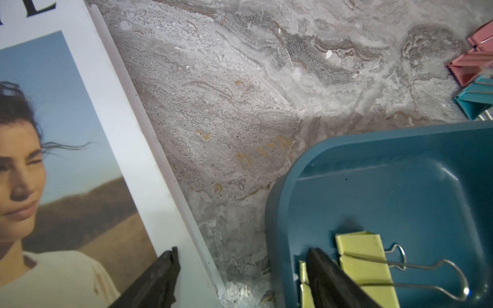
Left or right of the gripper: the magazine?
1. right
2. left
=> 2
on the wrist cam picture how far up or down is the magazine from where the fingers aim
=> 1.9 cm up
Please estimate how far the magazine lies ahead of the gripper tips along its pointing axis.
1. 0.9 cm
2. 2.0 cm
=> 1
